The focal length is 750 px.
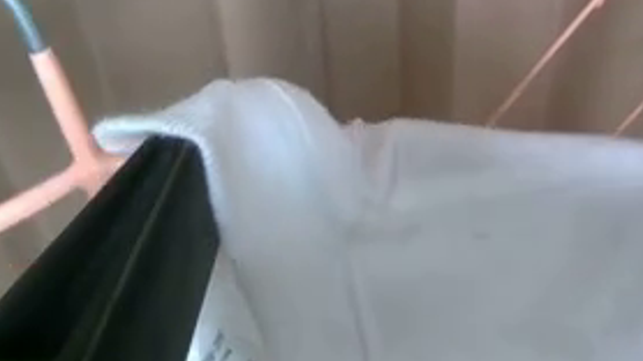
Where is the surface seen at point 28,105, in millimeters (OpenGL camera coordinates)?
(-311, 82, -865)

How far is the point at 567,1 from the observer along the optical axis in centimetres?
62.0

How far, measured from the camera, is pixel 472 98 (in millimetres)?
723

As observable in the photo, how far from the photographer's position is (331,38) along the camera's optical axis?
0.704 meters

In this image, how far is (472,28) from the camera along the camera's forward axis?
26.01 inches

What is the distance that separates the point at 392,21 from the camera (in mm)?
677

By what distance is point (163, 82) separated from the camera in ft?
2.468

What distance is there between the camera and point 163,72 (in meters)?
0.753

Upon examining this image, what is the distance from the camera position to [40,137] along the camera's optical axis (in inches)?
35.68

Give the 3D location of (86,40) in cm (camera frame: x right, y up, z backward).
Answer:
(-21.2, 13.0, -72.6)

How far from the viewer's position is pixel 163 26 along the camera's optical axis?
71.0 centimetres
